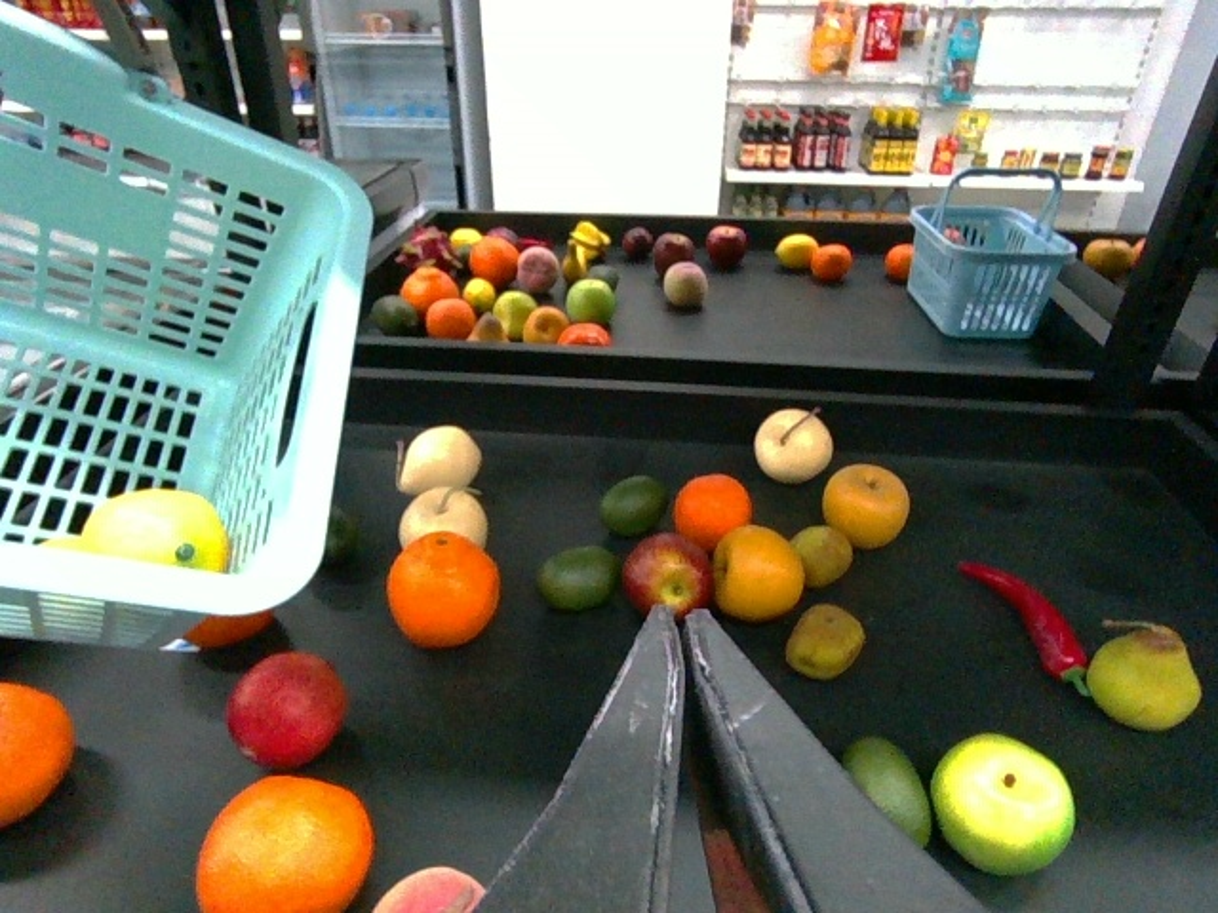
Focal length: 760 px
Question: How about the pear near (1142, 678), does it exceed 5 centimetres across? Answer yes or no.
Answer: Yes.

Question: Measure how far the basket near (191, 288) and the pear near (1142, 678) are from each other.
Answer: Around 73.3 centimetres.

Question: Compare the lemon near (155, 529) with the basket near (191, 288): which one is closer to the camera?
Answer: The lemon.

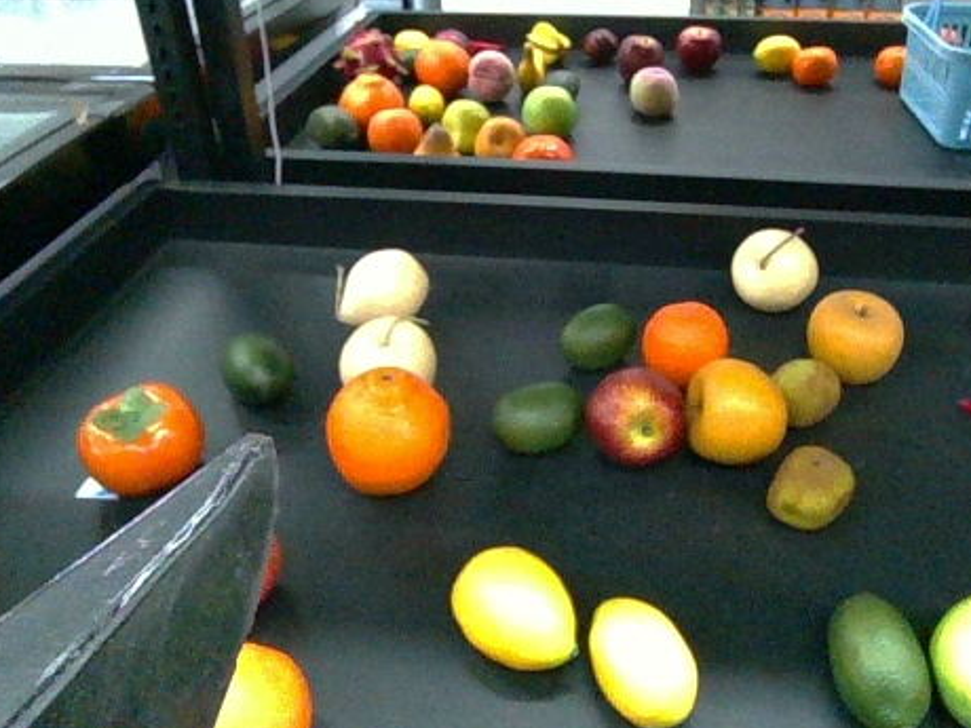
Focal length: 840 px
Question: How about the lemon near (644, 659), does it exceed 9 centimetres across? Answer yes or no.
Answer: No.

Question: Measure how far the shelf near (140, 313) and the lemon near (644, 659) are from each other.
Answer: Around 67.7 centimetres.

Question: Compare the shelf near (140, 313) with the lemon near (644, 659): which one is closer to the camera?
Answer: The lemon.

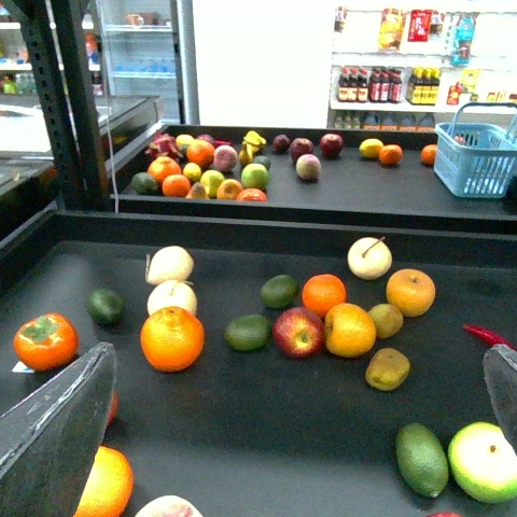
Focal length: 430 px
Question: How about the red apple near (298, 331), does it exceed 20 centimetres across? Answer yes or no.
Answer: No.

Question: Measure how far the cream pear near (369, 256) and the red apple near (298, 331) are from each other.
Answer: Around 28.6 centimetres.

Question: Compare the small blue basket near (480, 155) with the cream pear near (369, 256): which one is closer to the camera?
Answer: The cream pear.

